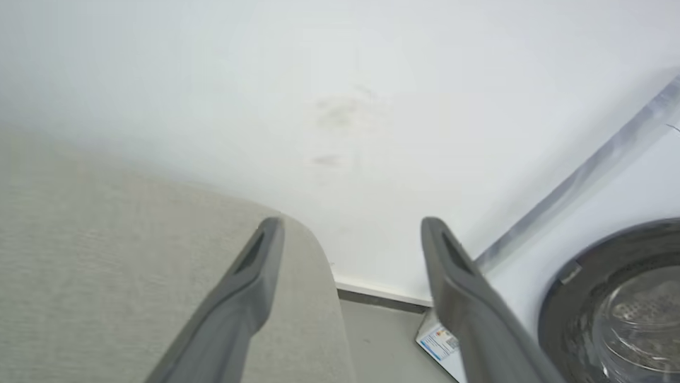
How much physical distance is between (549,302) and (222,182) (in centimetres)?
75.8

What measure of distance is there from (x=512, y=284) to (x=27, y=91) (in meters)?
0.998

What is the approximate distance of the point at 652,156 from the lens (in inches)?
24.96

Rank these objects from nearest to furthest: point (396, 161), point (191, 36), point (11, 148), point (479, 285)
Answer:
point (479, 285)
point (11, 148)
point (191, 36)
point (396, 161)

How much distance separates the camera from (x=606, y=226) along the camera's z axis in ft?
2.306

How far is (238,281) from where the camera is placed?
0.082m

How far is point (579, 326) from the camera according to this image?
2.271 ft

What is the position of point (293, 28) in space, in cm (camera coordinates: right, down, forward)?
(-6.6, -23.2, 50.4)

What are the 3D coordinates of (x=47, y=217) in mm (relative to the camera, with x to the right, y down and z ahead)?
(-249, 22, 292)

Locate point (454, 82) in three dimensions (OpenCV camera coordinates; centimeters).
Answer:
(20.0, -19.0, 60.6)

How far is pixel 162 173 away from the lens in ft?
1.978

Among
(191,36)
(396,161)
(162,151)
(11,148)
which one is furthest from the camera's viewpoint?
(396,161)

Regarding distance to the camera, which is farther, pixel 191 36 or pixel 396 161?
pixel 396 161

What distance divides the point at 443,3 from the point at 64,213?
544 mm

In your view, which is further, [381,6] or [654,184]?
[654,184]

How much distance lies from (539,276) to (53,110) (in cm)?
99.1

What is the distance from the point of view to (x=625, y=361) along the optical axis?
66.1 cm

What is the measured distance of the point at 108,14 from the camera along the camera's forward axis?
45.1cm

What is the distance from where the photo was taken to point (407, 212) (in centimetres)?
77.9

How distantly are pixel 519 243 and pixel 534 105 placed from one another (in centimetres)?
34.1

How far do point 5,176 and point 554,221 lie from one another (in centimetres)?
91.7

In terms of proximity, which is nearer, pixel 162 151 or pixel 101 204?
pixel 101 204

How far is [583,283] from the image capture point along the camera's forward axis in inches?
28.66
